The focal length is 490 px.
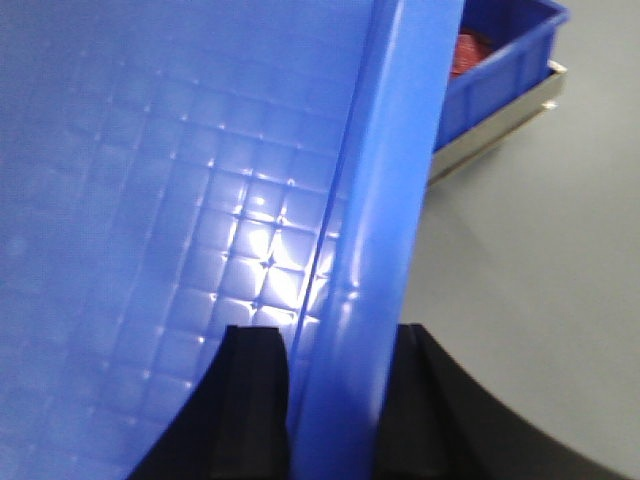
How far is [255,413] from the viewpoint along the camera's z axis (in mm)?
83

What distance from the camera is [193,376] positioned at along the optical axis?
0.798ft

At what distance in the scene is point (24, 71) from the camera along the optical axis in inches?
11.70

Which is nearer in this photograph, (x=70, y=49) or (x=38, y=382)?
(x=38, y=382)

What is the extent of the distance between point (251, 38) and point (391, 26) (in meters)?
0.173

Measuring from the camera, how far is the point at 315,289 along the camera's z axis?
27.3 centimetres

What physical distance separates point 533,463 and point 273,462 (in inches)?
1.40

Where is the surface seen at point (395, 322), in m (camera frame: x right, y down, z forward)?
(0.016, 0.021, 0.104)

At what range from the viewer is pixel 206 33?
0.291 meters

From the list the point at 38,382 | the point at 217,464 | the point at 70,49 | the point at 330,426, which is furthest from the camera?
the point at 70,49

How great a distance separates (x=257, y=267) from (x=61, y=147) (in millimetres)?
130

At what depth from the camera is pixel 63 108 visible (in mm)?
285

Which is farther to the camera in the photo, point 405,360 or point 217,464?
point 405,360

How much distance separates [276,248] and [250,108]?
7.9cm

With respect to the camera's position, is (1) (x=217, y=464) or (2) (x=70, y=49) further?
(2) (x=70, y=49)

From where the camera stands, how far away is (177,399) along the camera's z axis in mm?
238

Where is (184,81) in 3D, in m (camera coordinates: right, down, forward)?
(-0.076, -0.079, 0.276)

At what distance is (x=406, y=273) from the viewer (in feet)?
0.364

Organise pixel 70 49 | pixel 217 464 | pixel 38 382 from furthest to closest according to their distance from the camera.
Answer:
1. pixel 70 49
2. pixel 38 382
3. pixel 217 464

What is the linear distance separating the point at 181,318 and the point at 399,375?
18.0cm

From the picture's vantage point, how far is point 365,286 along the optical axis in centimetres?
11.2

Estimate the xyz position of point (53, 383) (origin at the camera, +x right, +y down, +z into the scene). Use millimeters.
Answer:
(-131, 78, 243)

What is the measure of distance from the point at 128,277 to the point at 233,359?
181mm
